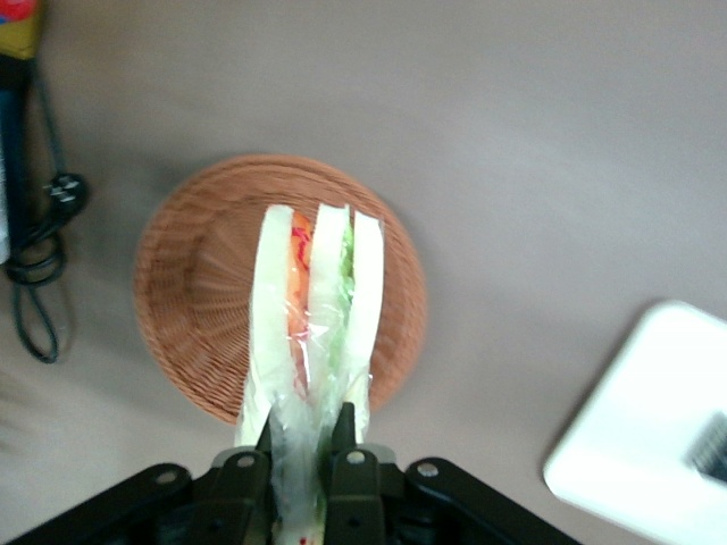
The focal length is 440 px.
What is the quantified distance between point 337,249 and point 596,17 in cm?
41.7

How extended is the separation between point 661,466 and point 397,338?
0.363 meters

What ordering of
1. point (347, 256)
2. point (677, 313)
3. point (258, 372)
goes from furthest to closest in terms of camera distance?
point (677, 313), point (347, 256), point (258, 372)

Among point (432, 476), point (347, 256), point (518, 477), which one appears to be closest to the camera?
point (432, 476)

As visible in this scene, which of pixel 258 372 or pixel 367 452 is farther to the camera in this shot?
pixel 258 372

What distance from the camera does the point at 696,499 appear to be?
0.530 metres

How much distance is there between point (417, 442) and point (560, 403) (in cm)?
17.4

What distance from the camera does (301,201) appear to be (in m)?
0.458

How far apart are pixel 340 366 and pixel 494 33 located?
0.407 metres

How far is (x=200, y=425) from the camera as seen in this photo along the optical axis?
0.543 m

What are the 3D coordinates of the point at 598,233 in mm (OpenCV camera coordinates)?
(244, -48, 462)

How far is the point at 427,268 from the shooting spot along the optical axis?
480mm

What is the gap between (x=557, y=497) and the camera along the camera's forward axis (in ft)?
1.779

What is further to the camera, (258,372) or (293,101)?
(293,101)

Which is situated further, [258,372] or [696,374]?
[696,374]

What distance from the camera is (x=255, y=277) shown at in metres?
0.152

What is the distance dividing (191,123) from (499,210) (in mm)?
334

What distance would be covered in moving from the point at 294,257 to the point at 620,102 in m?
0.423

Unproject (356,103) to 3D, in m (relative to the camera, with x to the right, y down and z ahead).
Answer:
(-0.011, -0.176, 0.443)

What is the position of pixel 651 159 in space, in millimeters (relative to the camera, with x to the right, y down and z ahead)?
(287, -120, 442)

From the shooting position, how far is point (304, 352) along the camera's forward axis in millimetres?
140

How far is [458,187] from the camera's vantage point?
0.458 m

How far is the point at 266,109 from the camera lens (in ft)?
1.473
